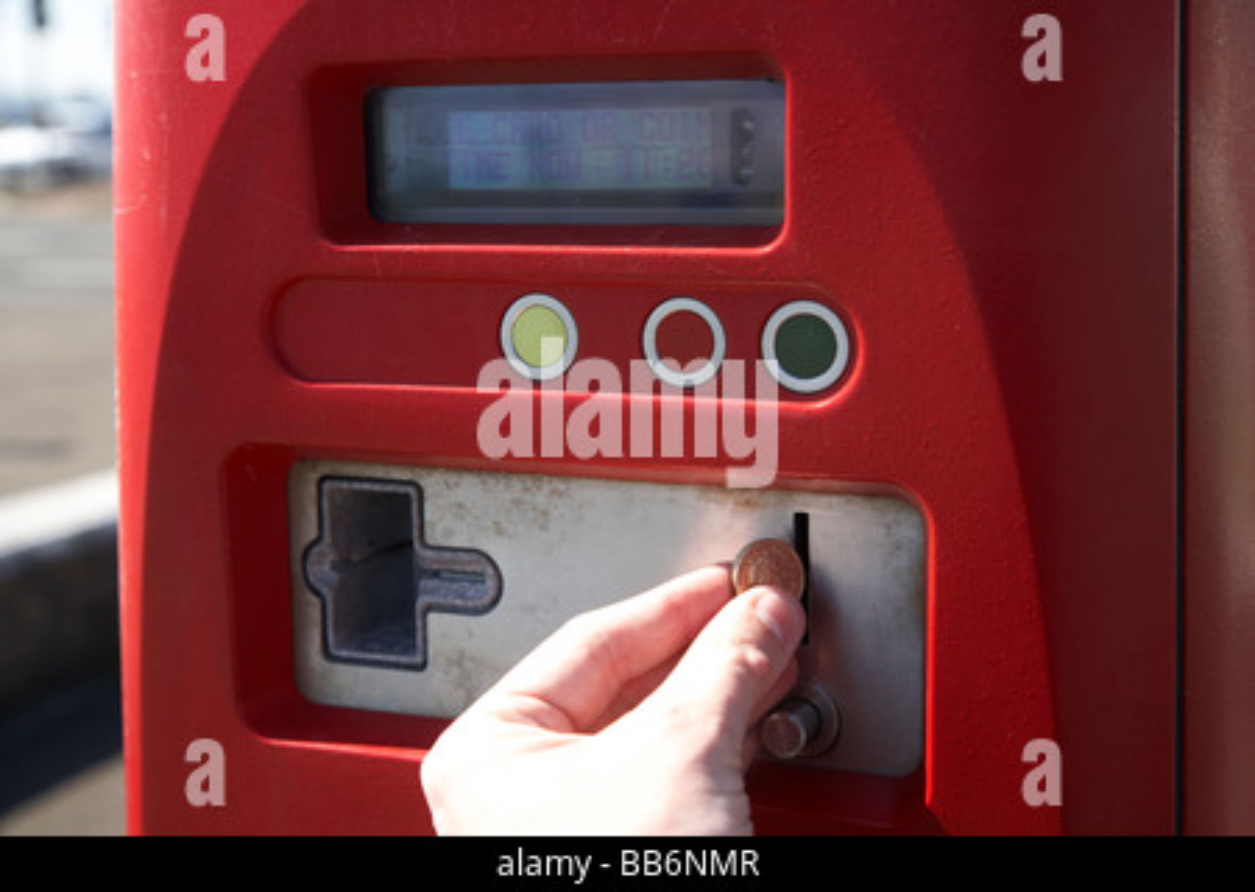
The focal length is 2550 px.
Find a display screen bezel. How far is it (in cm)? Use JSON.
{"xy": [439, 202], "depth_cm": 79.1}
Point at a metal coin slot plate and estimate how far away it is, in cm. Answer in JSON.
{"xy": [612, 567], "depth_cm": 78.1}
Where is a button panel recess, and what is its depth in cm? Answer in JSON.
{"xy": [567, 335], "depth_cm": 75.9}
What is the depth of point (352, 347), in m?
0.787
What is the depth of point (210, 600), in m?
0.814
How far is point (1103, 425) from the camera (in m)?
0.715
